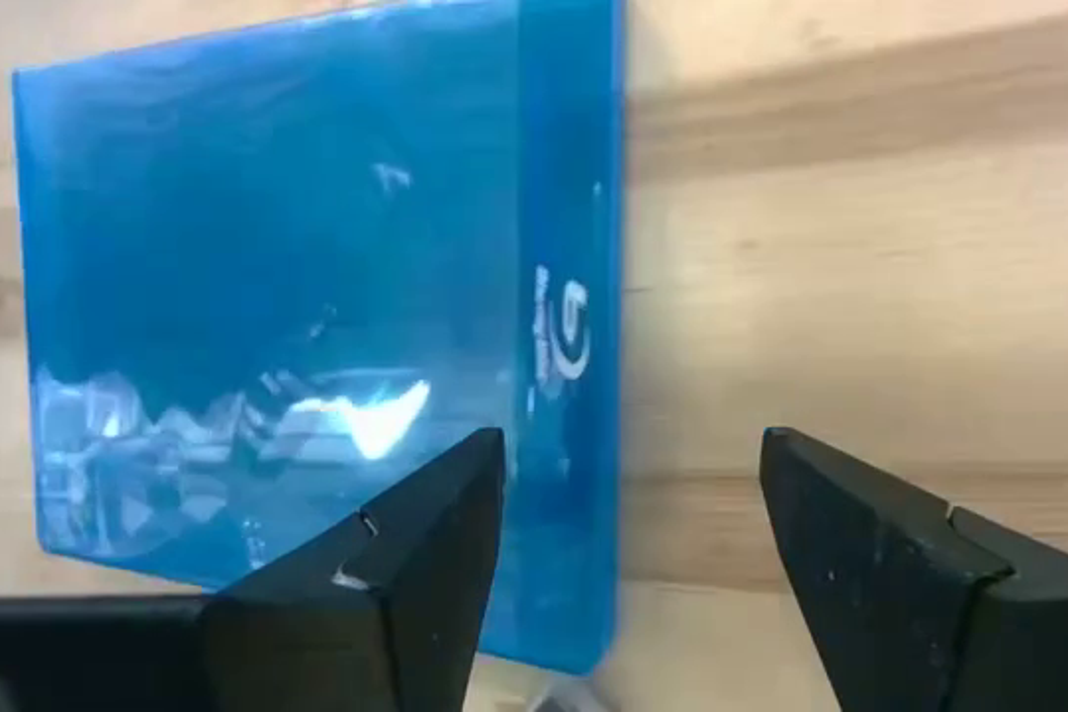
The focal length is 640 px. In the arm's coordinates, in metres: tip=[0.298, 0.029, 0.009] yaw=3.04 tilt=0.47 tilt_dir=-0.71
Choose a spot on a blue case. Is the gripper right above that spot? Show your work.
Blue case: at (319, 186)
Where the gripper would land: (683, 438)
Error right in the image: about -0.086 m
Error up in the image: about 0.055 m
Image right, in the arm's axes = (cos(yaw), sin(yaw)) = (cos(3.04), sin(3.04)) = (-0.995, 0.101)
Image up, in the arm's axes = (-sin(yaw), cos(yaw)) = (-0.101, -0.995)
Move = error right * image right + error up * image up = -0.086 * (-0.995, 0.101) + 0.055 * (-0.101, -0.995) = (0.080, -0.063) m
Target = tip + move = (0.298, 0.029) + (0.080, -0.063) = (0.378, -0.034) m
Length of the move = sqrt(0.080^2 + (-0.063)^2) = 0.102 m
Lined up (within 0.02 m)? 0.102 >= 0.02, so no
